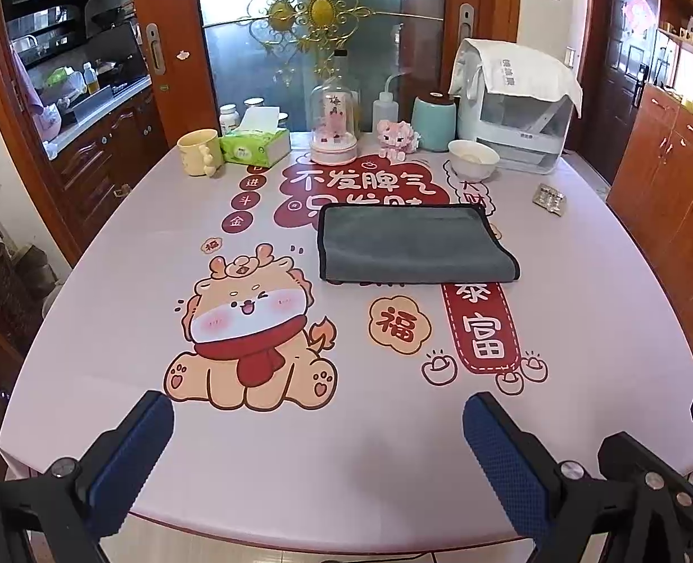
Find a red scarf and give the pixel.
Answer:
(258, 368)

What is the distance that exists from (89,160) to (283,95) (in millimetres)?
1136

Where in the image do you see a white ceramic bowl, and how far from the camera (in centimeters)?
(473, 158), 68.6 centimeters

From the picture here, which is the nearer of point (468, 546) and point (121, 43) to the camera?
point (468, 546)

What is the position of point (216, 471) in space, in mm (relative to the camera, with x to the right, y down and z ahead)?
(-130, 196, 299)

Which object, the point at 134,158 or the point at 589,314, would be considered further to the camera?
the point at 134,158

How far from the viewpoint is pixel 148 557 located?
675 mm

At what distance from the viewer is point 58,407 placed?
12.56 inches

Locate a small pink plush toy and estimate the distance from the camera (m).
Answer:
[394, 138], 0.713 m

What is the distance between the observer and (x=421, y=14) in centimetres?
64.8

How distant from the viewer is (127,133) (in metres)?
1.525

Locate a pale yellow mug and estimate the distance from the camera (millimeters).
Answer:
(202, 152), 638 millimeters

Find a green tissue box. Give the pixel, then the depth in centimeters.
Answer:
(255, 146), 67.9 centimeters

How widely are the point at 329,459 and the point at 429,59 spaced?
88.4 cm

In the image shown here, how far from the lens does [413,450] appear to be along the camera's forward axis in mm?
324

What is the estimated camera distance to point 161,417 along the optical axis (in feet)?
0.304

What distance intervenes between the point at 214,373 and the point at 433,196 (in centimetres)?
50.0

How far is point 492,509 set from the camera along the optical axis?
275mm

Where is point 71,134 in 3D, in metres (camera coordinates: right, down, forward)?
(-1.192, -0.682, 1.067)

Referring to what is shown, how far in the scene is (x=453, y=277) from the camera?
0.479 meters

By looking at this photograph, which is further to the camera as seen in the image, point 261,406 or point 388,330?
point 388,330

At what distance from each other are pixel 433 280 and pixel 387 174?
309 mm

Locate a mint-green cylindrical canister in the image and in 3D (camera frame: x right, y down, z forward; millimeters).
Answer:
[434, 121], at (208, -369, 724)
